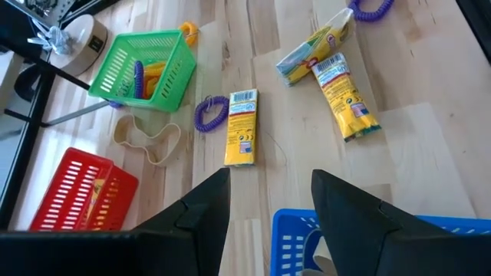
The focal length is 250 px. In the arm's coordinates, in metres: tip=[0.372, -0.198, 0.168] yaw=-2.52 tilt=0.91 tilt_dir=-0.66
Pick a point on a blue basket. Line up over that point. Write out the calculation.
Blue basket: at (288, 245)
Where the gripper would land: (306, 224)
Gap right in the picture ≈ -0.017 m
Gap up in the picture ≈ -0.014 m
Picture right, in the arm's axes = (cos(yaw), sin(yaw)) = (cos(-2.52), sin(-2.52)) = (-0.813, -0.582)
Picture up, in the arm's axes = (-sin(yaw), cos(yaw)) = (0.582, -0.813)
Move = gap right × picture right + gap up × picture up = -0.017 × (-0.813, -0.582) + (-0.014) × (0.582, -0.813) = (0.006, 0.021) m
Goal = tip + move = (0.372, -0.198) + (0.006, 0.021) = (0.378, -0.177) m
Distance to move = √(0.006² + 0.021²) = 0.022 m
Lined up to begin with (within 0.02 m)? 0.022 ≥ 0.02, so no
